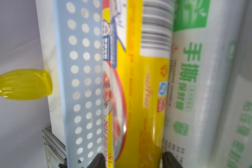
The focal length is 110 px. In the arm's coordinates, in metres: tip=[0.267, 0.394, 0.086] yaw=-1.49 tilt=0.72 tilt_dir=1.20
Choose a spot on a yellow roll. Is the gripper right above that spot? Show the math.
Yellow roll: pixel (144, 109)
Spot straight below the gripper: (133, 159)
Gap right in the image ≈ 0.013 m
Gap up in the image ≈ 0.044 m
Image right, in the arm's axes = (cos(yaw), sin(yaw)) = (cos(-1.49), sin(-1.49)) = (0.081, -0.997)
Image up, in the arm's axes = (-sin(yaw), cos(yaw)) = (0.997, 0.081)
Move = gap right × image right + gap up × image up = 0.013 × (0.081, -0.997) + 0.044 × (0.997, 0.081) = (0.045, -0.009) m
New position = tip + move = (0.267, 0.394) + (0.045, -0.009) = (0.312, 0.385) m
Distance to move = √(0.045² + (-0.009)²) = 0.046 m
Lined up (within 0.02 m)? 0.046 ≥ 0.02, so no
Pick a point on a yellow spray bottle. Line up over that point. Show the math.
Yellow spray bottle: pixel (21, 84)
Spot straight below the gripper: (133, 159)
Gap right in the image ≈ -0.383 m
Gap up in the image ≈ 0.036 m
Image right, in the arm's axes = (cos(yaw), sin(yaw)) = (cos(-1.49), sin(-1.49)) = (0.081, -0.997)
Image up, in the arm's axes = (-sin(yaw), cos(yaw)) = (0.997, 0.081)
Move = gap right × image right + gap up × image up = -0.383 × (0.081, -0.997) + 0.036 × (0.997, 0.081) = (0.005, 0.385) m
New position = tip + move = (0.267, 0.394) + (0.005, 0.385) = (0.272, 0.779) m
Distance to move = √(0.005² + 0.385²) = 0.385 m
Lined up before moving (within 0.02 m)? 0.385 ≥ 0.02, so no
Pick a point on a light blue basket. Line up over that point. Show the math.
Light blue basket: pixel (81, 64)
Spot straight below the gripper: (133, 159)
Gap right in the image ≈ -0.090 m
Gap up in the image ≈ 0.076 m
Image right, in the arm's axes = (cos(yaw), sin(yaw)) = (cos(-1.49), sin(-1.49)) = (0.081, -0.997)
Image up, in the arm's axes = (-sin(yaw), cos(yaw)) = (0.997, 0.081)
Move = gap right × image right + gap up × image up = -0.090 × (0.081, -0.997) + 0.076 × (0.997, 0.081) = (0.068, 0.096) m
New position = tip + move = (0.267, 0.394) + (0.068, 0.096) = (0.335, 0.490) m
Distance to move = √(0.068² + 0.096²) = 0.118 m
Lined up before moving (within 0.02 m)? 0.118 ≥ 0.02, so no
